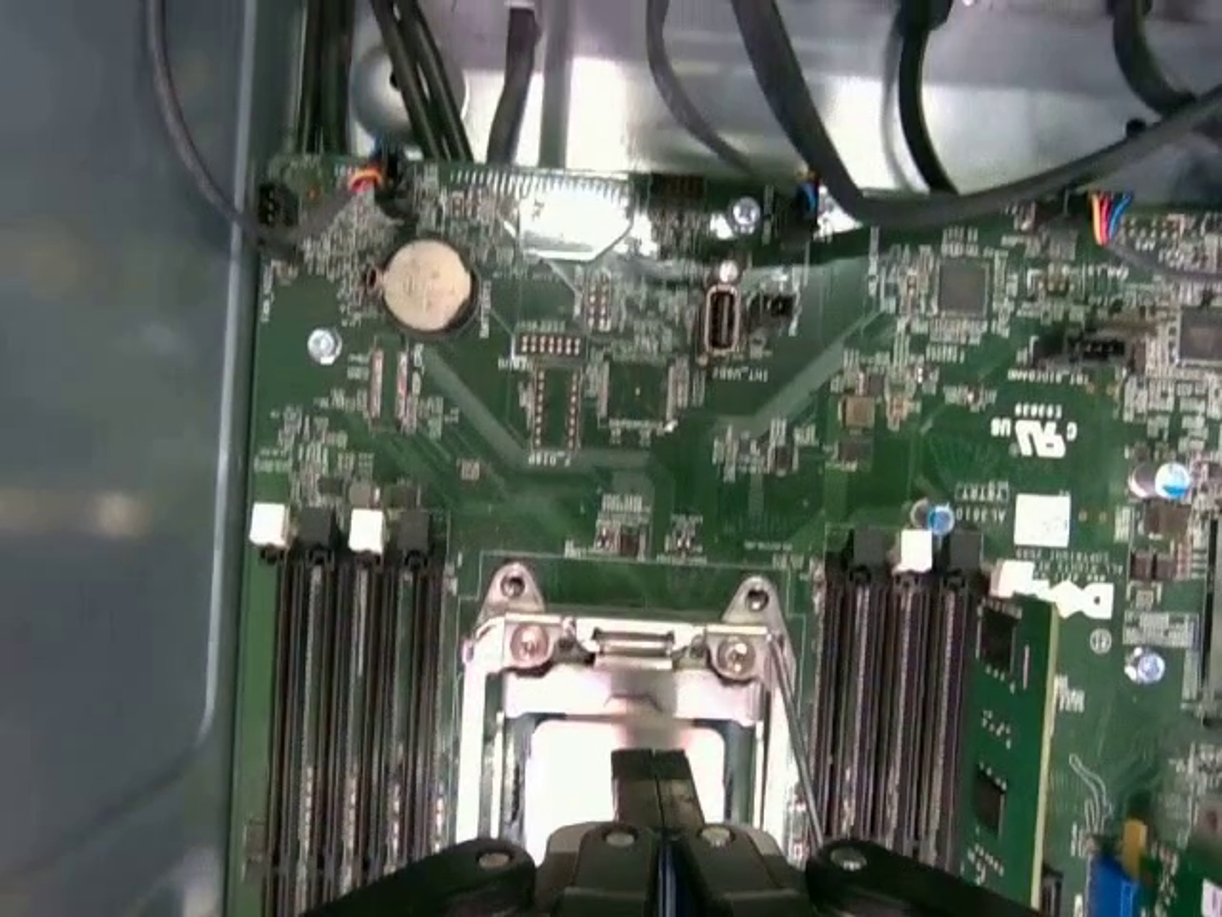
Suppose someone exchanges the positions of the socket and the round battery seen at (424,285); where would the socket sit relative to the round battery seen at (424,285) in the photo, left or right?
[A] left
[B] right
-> A
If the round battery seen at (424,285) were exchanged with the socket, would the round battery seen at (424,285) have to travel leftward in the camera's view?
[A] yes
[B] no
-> B
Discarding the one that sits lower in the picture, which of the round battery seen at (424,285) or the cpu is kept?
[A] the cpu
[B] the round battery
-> B
